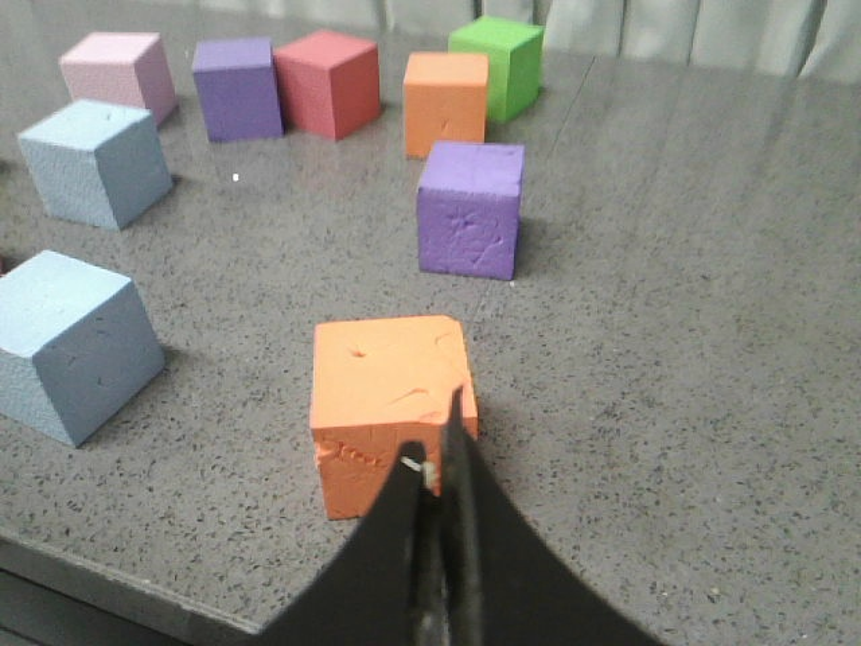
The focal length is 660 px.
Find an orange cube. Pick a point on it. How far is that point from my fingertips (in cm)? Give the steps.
Where the fingertips would meet: pixel (443, 489), depth ≈ 11.7 cm
Orange cube: pixel (386, 373), depth ≈ 26.6 cm
Ahead = object depth − fingertip depth = 26.6 − 11.7 = 14.9 cm
Right of the fingertips ≈ -1.9 cm
Down from the fingertips ≈ -0.5 cm
Straight-line distance = √(ahead² + right² + down²) = √(14.9² + (-1.9)² + (-0.5)²) = 15.0 cm
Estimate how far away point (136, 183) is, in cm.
45.9
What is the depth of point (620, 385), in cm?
34.1
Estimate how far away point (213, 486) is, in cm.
29.7
